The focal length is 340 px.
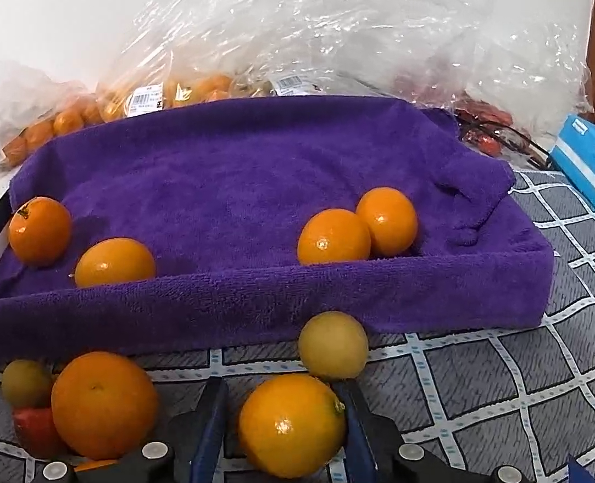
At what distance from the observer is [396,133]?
0.260 m

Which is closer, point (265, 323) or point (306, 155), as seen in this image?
point (265, 323)

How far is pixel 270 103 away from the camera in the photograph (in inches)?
10.65

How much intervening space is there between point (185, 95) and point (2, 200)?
0.668 feet

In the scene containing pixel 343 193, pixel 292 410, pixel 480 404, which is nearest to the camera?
pixel 292 410

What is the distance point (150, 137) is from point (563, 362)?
0.327 meters

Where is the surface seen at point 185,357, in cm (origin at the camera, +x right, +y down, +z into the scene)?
(-4.6, 4.7, 12.9)

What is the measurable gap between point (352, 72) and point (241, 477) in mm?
327

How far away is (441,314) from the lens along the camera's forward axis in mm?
129

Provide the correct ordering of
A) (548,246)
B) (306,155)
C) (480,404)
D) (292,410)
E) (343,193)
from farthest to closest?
(306,155) → (343,193) → (548,246) → (480,404) → (292,410)

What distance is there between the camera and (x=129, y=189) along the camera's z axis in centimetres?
22.2

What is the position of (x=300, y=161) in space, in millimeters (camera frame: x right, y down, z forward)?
(3, -59, 243)

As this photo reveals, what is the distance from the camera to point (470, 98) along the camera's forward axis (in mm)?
318

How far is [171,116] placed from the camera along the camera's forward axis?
0.263m

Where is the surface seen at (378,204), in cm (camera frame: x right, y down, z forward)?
(3.8, -1.8, 15.9)

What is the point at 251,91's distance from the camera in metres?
0.312

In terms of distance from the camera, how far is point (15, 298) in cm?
10.5

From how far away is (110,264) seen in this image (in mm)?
128

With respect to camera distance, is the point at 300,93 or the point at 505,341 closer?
the point at 505,341

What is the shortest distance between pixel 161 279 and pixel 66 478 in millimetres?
74

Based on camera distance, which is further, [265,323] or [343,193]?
[343,193]

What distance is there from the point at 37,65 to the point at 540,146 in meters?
0.672

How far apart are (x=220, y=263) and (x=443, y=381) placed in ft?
0.383
